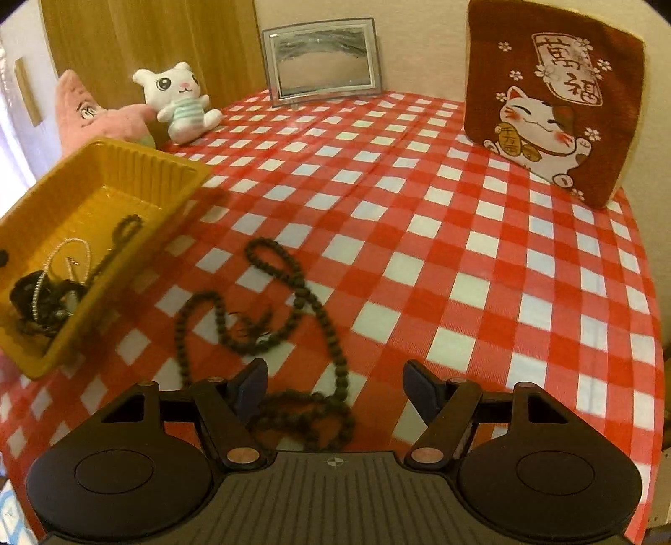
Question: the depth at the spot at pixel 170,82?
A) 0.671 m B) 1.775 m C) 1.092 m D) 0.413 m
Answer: D

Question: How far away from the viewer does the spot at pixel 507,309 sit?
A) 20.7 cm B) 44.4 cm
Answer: A

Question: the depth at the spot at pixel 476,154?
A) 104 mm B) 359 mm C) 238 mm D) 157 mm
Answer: B

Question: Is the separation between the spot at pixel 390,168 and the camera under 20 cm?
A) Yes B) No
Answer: B

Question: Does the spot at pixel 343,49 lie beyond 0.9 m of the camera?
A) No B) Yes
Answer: A

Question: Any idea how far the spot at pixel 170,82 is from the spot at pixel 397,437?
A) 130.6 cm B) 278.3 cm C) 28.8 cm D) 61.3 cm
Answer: D

